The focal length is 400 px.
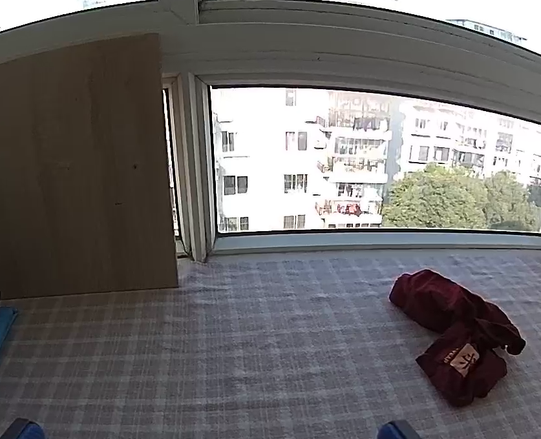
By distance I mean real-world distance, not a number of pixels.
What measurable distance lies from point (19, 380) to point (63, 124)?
378mm

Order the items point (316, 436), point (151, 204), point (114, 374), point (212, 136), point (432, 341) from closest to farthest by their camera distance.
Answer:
point (316, 436)
point (114, 374)
point (432, 341)
point (151, 204)
point (212, 136)

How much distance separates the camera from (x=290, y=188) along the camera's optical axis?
0.749m

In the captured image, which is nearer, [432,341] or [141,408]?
[141,408]

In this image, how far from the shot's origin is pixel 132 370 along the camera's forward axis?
455 millimetres

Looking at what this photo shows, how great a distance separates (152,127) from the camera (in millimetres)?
560

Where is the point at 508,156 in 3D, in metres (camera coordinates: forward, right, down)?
(0.786, 0.541, -0.170)

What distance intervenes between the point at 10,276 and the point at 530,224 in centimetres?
116.1

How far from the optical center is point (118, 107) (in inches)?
21.34

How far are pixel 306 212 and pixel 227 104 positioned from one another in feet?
0.833

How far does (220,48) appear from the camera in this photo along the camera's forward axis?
0.564 m

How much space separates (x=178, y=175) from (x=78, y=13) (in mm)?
331

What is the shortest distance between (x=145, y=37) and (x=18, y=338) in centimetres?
49.2

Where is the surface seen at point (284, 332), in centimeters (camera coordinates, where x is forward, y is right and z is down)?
(53.8, 2.1, 15.6)

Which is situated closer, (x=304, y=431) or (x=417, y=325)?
(x=304, y=431)

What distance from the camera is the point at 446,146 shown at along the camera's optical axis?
75.9 centimetres

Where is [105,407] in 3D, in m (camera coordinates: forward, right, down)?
(0.395, -0.189, 0.215)

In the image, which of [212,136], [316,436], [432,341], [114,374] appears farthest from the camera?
[212,136]

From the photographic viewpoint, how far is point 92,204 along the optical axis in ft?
1.880

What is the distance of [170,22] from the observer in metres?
0.545

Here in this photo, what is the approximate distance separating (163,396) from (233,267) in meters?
0.305

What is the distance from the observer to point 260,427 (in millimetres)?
388

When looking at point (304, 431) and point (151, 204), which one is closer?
point (304, 431)
